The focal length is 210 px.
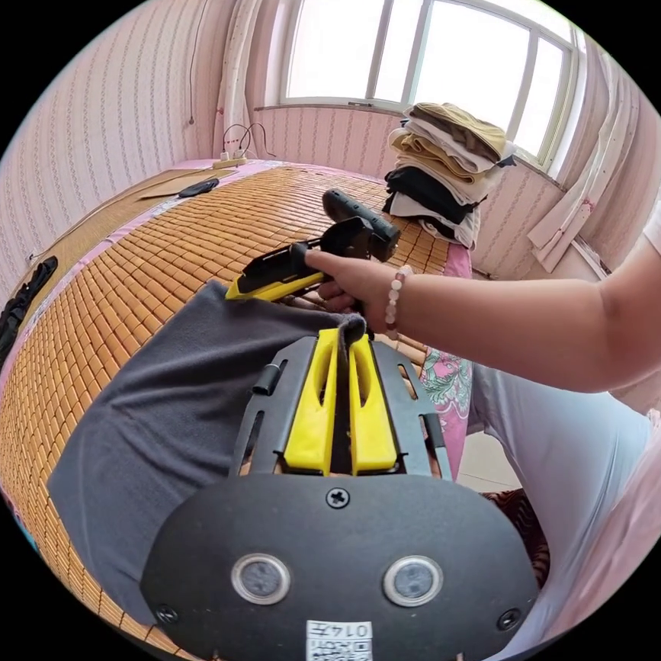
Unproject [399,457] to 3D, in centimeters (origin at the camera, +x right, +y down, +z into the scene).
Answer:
(2.2, 4.1, 6.0)

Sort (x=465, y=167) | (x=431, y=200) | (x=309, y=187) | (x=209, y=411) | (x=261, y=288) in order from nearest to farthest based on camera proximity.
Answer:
(x=209, y=411), (x=261, y=288), (x=465, y=167), (x=431, y=200), (x=309, y=187)

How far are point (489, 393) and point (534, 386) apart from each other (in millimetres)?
76

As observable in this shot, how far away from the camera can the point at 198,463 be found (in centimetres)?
17.0

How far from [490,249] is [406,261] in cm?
156.5

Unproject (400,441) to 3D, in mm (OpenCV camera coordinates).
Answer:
(23, 37, 63)

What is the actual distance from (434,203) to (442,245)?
0.117 metres

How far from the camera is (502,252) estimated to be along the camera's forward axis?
1.329 metres

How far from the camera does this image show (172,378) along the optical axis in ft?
0.695

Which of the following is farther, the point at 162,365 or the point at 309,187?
the point at 309,187

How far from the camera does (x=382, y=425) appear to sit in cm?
7.0

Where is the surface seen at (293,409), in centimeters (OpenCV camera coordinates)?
(-1.4, 2.9, 7.6)

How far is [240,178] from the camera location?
0.783 metres

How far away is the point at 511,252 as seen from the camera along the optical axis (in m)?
1.284

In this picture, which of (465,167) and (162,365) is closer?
(162,365)

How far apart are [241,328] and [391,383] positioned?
22.3 cm

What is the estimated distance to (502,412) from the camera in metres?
0.252

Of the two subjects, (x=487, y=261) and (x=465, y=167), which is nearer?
(x=465, y=167)

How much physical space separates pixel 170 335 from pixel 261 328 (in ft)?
0.438

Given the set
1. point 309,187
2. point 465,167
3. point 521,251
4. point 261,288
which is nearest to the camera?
point 261,288

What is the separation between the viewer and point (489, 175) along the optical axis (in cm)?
34.8

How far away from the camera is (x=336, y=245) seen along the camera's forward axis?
0.818 feet

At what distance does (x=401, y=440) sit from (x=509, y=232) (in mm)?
1946
